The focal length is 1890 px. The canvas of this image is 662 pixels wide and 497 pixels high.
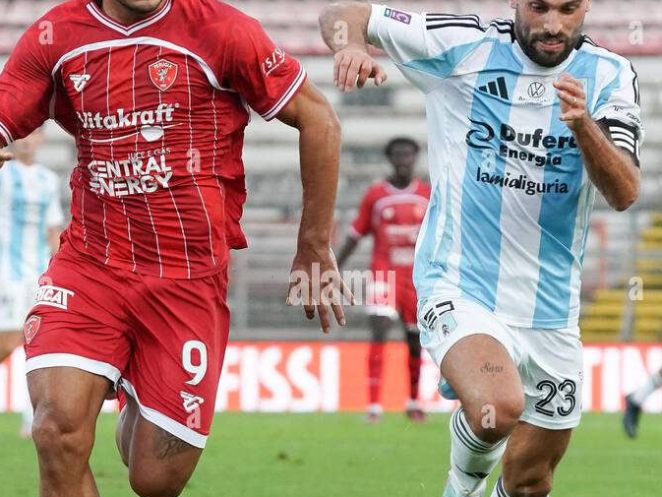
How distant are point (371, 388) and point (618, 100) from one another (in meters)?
11.5

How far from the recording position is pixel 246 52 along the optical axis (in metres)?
5.68

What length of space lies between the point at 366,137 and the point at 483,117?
1702 cm

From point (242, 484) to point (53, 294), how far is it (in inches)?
219

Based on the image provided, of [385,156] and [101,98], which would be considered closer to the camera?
[101,98]

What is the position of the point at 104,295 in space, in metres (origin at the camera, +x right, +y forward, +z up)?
(-0.68, 5.66, -0.14)

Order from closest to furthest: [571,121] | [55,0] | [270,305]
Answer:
[571,121] → [270,305] → [55,0]

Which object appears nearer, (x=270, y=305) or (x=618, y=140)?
(x=618, y=140)

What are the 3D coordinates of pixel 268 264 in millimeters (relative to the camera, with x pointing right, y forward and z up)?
(-686, 20581, -172)

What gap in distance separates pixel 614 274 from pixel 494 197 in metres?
14.6

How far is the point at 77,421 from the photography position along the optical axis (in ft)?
17.7

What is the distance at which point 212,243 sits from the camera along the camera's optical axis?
5.84 m

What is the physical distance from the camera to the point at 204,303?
5813 mm

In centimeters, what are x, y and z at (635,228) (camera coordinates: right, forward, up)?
(330, 2042, 21)

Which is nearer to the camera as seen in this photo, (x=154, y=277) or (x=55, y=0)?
(x=154, y=277)

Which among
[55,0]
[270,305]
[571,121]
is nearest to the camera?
[571,121]

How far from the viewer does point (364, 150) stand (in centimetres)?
2256

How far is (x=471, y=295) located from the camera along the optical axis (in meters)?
5.95

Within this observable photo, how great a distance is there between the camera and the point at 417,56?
6092 mm

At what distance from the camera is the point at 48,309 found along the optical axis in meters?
5.63

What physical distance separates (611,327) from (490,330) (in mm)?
14547

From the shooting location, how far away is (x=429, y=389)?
753 inches

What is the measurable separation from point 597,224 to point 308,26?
5584 millimetres
